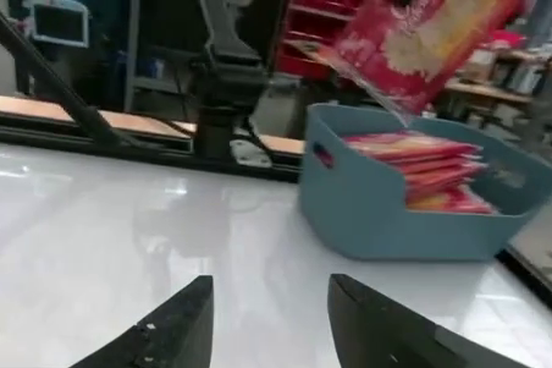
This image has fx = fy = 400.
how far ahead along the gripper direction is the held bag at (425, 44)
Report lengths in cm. 26.8 cm
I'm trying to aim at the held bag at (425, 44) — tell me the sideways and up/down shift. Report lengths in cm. 15.3 cm right and 8.0 cm up
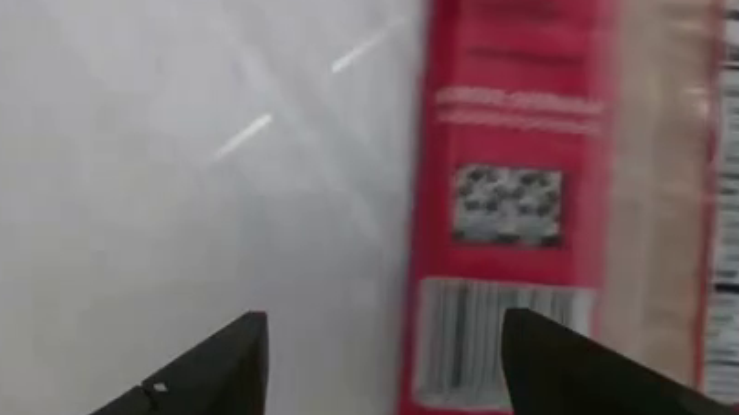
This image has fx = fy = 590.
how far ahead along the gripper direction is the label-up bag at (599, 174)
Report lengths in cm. 2.8 cm
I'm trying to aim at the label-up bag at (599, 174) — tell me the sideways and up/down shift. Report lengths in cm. 4.8 cm right and 2.3 cm up
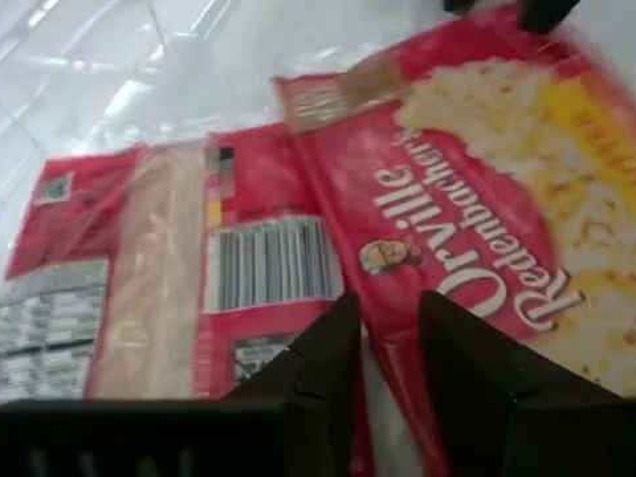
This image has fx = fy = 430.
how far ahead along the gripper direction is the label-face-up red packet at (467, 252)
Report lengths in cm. 0.7 cm
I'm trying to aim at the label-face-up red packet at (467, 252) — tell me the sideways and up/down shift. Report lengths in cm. 2.0 cm right and 1.5 cm up
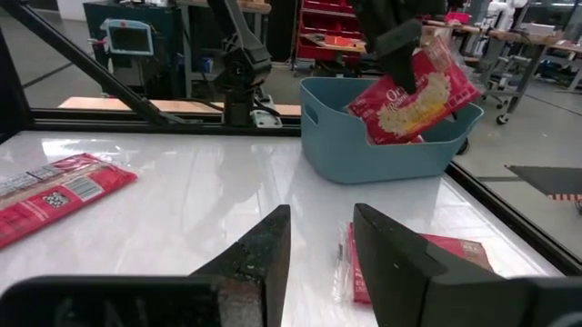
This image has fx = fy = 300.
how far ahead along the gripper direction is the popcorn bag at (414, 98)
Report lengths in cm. 34.1 cm
